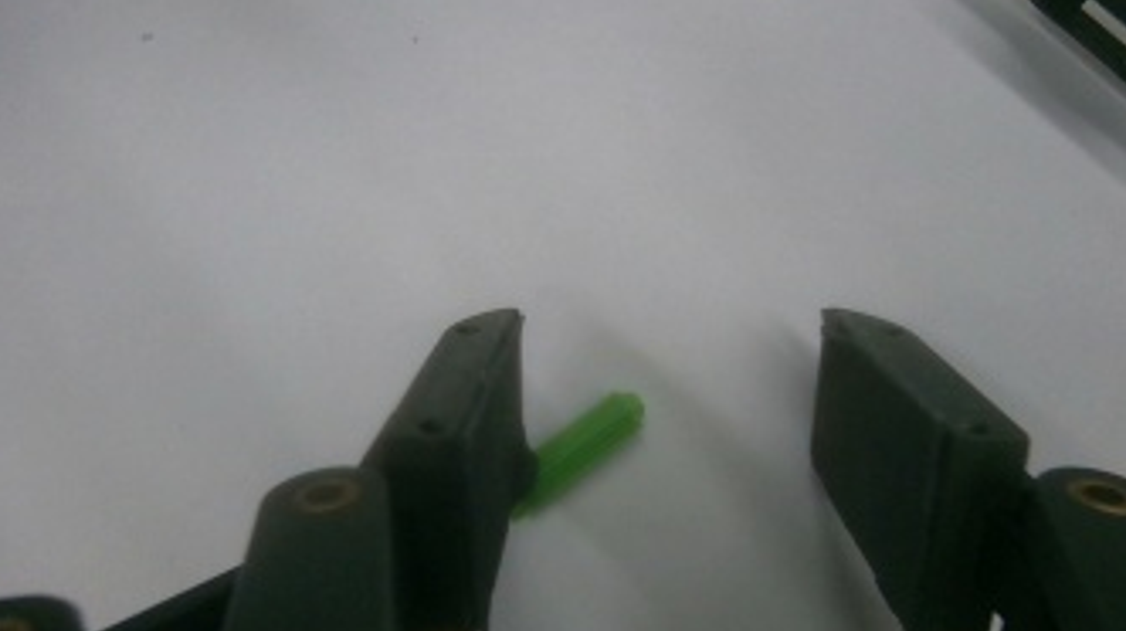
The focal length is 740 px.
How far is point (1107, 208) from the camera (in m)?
0.12
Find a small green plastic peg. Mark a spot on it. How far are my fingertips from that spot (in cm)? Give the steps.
Where the fingertips would meet: at (665, 373), depth ~ 11.2 cm
Small green plastic peg: at (588, 435), depth ~ 10.9 cm
Ahead = object depth - fingertip depth = 10.9 - 11.2 = -0.3 cm
Right of the fingertips ~ -1.2 cm
Down from the fingertips ~ 0.9 cm
Straight-line distance = sqrt(ahead**2 + right**2 + down**2) = sqrt((-0.3)**2 + (-1.2)**2 + 0.9**2) = 1.5 cm
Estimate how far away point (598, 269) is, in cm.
11.9
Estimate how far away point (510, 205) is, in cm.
12.4
